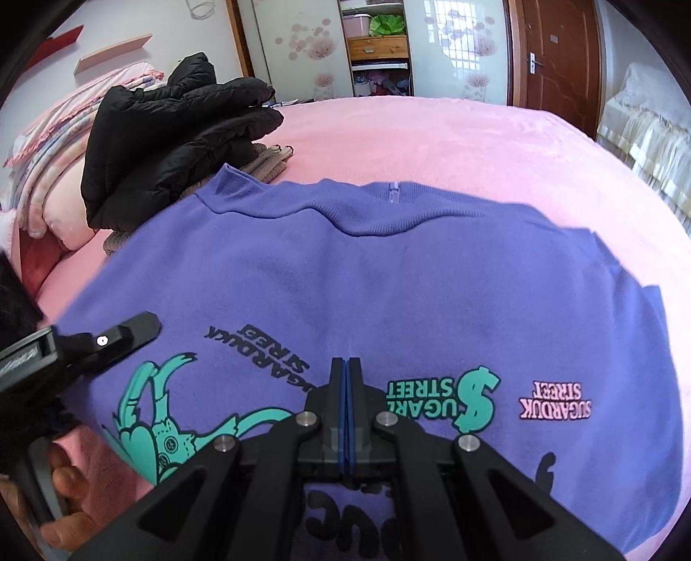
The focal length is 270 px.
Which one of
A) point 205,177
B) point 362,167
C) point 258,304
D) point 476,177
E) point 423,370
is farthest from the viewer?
point 362,167

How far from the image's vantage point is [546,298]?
0.110 metres

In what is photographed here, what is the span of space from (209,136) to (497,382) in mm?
355

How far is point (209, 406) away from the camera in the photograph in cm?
9.6

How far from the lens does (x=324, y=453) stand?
0.208 ft

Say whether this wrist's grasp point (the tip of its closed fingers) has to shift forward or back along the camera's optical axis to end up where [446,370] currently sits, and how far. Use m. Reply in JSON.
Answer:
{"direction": "back", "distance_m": 0.027}

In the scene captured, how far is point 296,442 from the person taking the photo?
2.52 inches

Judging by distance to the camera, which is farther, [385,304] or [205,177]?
[205,177]

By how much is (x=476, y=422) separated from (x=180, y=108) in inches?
14.51

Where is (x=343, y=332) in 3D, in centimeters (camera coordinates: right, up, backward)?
(-0.2, -1.7, -12.8)

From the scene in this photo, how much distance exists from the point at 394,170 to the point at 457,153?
14.1 cm

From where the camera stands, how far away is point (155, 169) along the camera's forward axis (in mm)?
222

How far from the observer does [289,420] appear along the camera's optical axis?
7.3 cm

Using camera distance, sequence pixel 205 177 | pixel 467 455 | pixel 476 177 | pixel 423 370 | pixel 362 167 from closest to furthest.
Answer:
pixel 467 455 < pixel 423 370 < pixel 205 177 < pixel 476 177 < pixel 362 167

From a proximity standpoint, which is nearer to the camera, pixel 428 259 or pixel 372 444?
pixel 372 444

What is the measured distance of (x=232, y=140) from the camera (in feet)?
0.920

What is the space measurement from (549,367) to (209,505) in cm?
13.2

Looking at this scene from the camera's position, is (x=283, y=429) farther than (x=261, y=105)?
No

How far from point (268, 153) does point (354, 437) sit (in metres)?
0.452

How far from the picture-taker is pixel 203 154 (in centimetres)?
24.6

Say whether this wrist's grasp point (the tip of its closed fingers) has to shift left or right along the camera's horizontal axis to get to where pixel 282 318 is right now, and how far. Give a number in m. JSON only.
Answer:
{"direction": "left", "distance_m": 0.033}

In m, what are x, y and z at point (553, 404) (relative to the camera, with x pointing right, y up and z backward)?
(0.087, -0.045, -0.080)

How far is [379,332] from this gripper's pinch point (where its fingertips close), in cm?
2.5

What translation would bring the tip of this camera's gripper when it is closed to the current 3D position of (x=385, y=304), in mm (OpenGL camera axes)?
(18, 33, -3)

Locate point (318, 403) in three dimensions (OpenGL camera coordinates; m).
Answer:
(-0.010, -0.036, -0.086)

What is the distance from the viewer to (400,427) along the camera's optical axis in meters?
0.070

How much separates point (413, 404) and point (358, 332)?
0.044 meters
